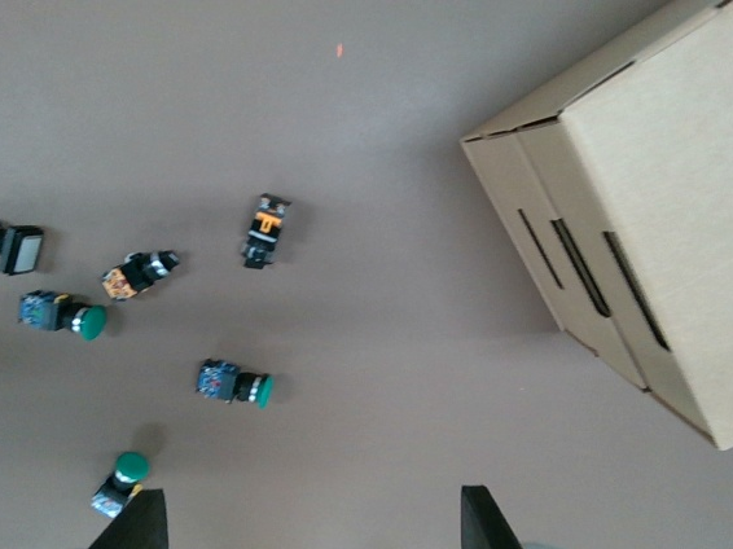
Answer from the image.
tell me up or down in the wrist image to point at the cardboard box near x=630, y=220 Up
What's the range from the camera to the cardboard box near x=630, y=220? 11.0 inches
Side of the cardboard box near x=630, y=220 with respect to the end effector: left or right? Right
